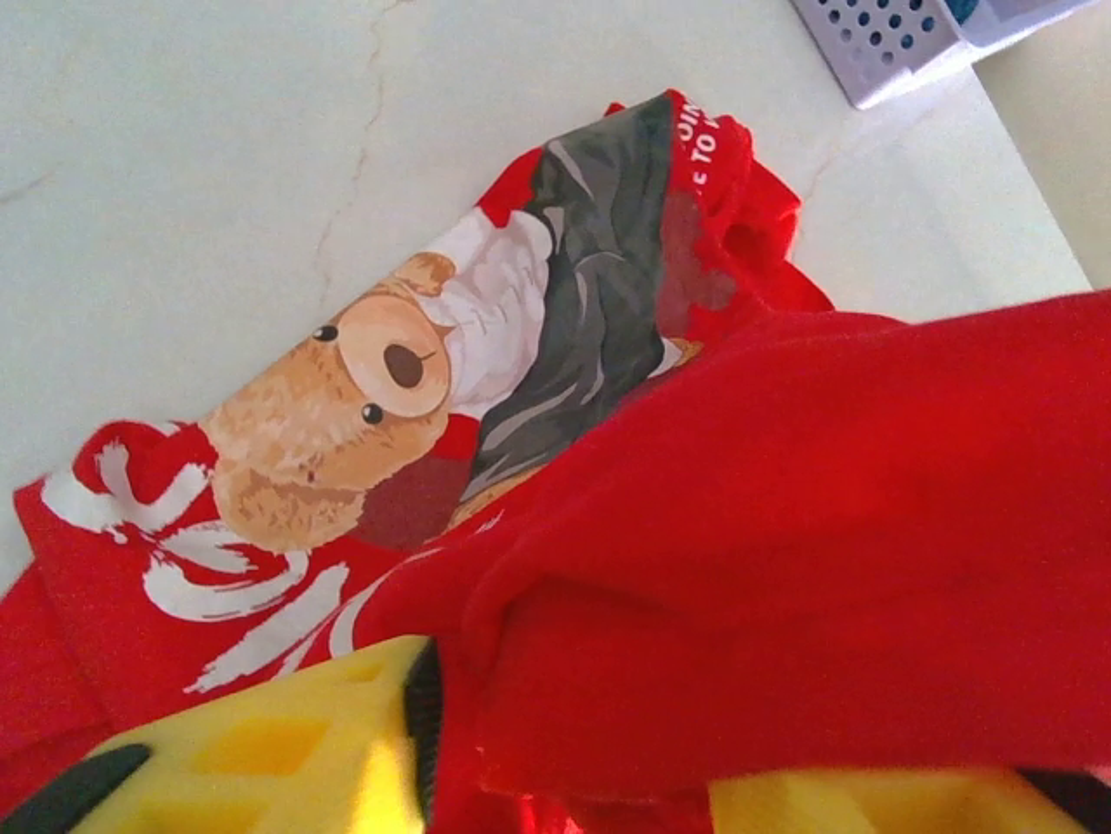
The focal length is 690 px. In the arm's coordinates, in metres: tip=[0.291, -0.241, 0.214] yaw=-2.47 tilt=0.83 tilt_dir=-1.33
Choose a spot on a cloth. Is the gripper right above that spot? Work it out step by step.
Cloth: at (217, 551)
Spot straight below the gripper: (568, 670)
Error right in the image ≈ -0.052 m
Error up in the image ≈ 0.029 m
Image right, in the arm's axes = (cos(yaw), sin(yaw)) = (cos(-2.47), sin(-2.47)) = (-0.783, -0.622)
Image up, in the arm's axes = (-sin(yaw), cos(yaw)) = (0.622, -0.783)
Move = error right × image right + error up × image up = -0.052 × (-0.783, -0.622) + 0.029 × (0.622, -0.783) = (0.059, 0.010) m
Goal = tip + move = (0.291, -0.241) + (0.059, 0.010) = (0.350, -0.231) m
Length of the move = √(0.059² + 0.010²) = 0.060 m
Lined up (within 0.02 m)? 0.060 ≥ 0.02, so no
